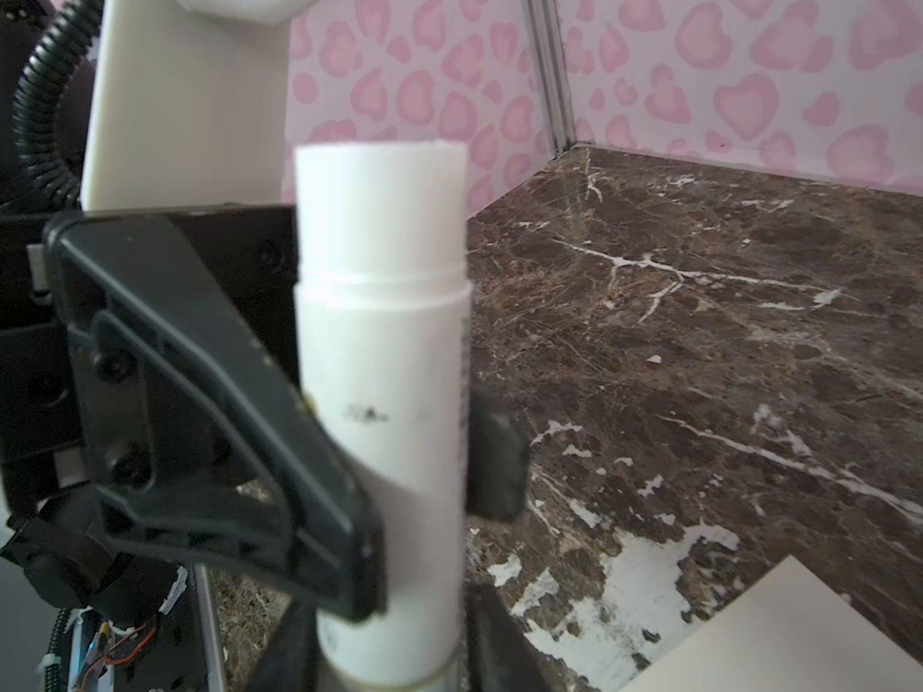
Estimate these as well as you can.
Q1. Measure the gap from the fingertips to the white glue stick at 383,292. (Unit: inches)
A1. approx 2.4 in

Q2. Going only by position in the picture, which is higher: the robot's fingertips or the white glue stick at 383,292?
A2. the white glue stick at 383,292

